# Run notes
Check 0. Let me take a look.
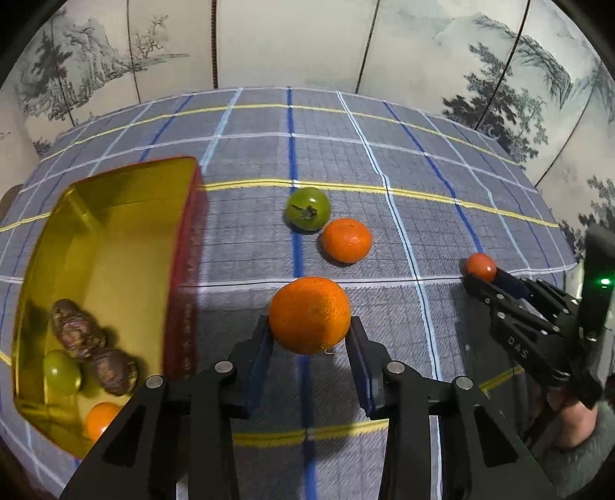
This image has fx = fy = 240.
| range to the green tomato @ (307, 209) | 179 mm |
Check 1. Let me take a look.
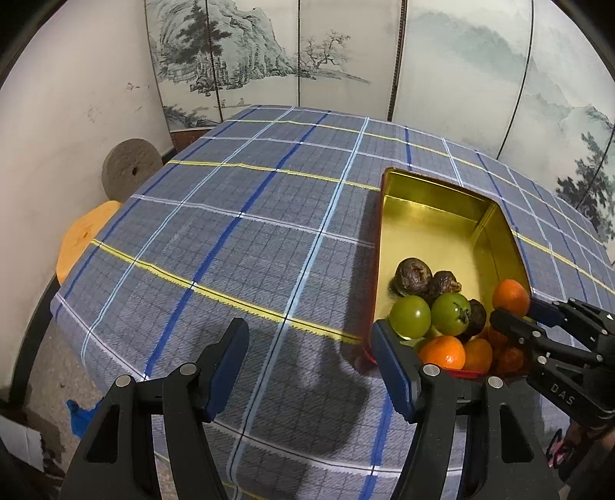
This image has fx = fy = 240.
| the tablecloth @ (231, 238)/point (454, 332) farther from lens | The tablecloth @ (231, 238) |
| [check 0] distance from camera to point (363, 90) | 665 mm |
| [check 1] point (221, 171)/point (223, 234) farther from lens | Point (221, 171) |
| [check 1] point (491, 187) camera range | 359 mm |
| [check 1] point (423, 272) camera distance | 199 mm |
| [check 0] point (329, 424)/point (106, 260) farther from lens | Point (106, 260) |
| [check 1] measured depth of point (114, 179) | 999 mm |
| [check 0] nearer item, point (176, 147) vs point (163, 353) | Point (163, 353) |
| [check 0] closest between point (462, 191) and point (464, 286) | Point (464, 286) |
